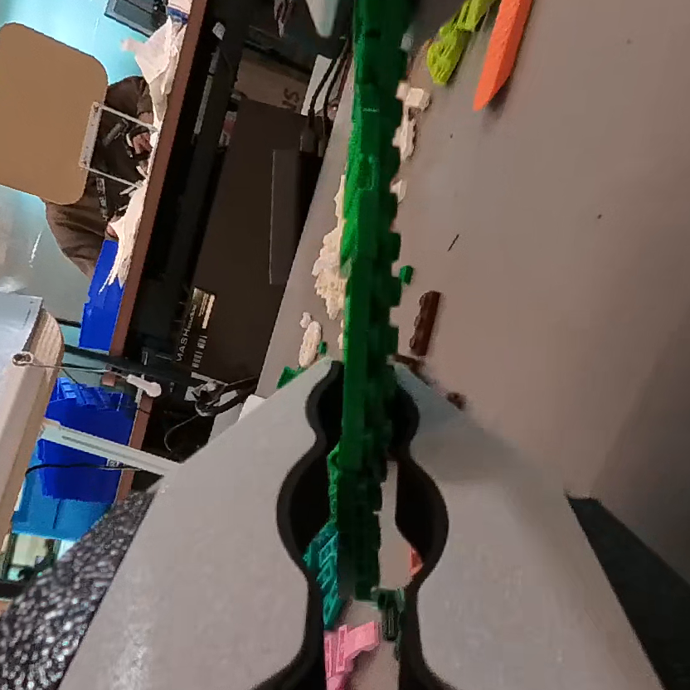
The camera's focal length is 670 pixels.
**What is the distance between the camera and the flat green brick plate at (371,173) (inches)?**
4.4 in

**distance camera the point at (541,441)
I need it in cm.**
16.7 cm

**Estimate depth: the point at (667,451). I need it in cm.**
12.8 cm

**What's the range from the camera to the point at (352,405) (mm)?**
104 mm

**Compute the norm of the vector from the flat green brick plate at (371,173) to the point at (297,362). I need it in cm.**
32.7 cm

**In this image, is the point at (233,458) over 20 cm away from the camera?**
Nope

